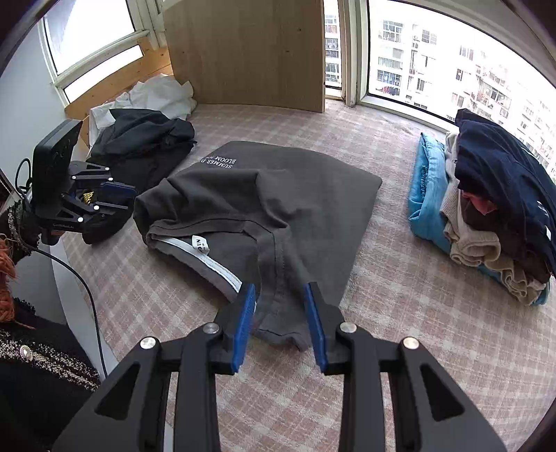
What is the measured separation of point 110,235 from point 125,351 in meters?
0.228

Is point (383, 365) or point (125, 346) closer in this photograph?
point (383, 365)

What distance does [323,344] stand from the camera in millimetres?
73

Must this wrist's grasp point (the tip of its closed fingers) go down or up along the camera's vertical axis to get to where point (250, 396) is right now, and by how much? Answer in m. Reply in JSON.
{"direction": "down", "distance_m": 0.129}

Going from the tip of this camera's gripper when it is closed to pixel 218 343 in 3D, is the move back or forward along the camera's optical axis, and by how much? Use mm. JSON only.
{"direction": "back", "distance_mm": 55}

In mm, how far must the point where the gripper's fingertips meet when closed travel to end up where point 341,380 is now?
130

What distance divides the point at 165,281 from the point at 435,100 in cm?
67.8

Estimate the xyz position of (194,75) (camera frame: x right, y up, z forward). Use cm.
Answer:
(-27.3, 51.0, 52.7)

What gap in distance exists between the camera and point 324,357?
0.067 m

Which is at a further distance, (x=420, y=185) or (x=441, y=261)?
(x=420, y=185)

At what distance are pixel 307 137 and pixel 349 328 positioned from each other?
1.261 ft

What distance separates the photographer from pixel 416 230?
0.738 feet

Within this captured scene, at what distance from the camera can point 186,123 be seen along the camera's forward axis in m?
0.428

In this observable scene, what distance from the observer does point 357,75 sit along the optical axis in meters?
0.402

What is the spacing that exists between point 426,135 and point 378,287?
13.03 inches

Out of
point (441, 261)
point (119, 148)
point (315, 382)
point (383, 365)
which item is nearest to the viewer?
point (383, 365)

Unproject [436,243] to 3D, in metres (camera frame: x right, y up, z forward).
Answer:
(0.199, -0.015, 0.213)

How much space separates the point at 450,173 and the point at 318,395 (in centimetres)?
32.6

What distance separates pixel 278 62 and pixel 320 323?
54.0 cm

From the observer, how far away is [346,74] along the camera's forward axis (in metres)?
0.401

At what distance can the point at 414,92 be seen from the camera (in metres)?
0.371

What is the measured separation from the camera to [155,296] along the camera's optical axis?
0.800 ft

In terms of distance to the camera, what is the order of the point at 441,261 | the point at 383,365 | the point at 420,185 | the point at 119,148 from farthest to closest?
the point at 119,148
the point at 420,185
the point at 441,261
the point at 383,365

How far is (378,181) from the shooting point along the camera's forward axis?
0.278 meters

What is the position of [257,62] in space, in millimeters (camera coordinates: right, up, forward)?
(-50, 426, 414)

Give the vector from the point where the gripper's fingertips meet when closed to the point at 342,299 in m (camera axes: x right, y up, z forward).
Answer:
(0.068, -0.036, 0.084)

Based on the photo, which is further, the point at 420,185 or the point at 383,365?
the point at 420,185
